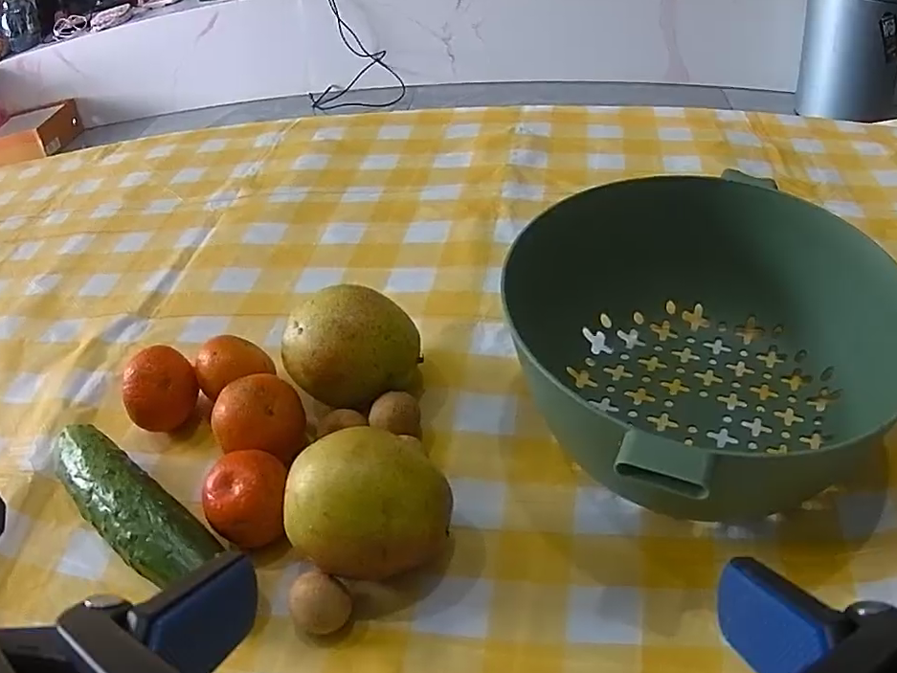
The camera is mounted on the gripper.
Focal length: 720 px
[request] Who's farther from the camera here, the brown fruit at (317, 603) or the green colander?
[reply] The green colander.
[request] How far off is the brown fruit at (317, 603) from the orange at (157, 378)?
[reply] Approx. 15.8 cm.
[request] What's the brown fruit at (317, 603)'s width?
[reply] Approx. 2.7 cm.
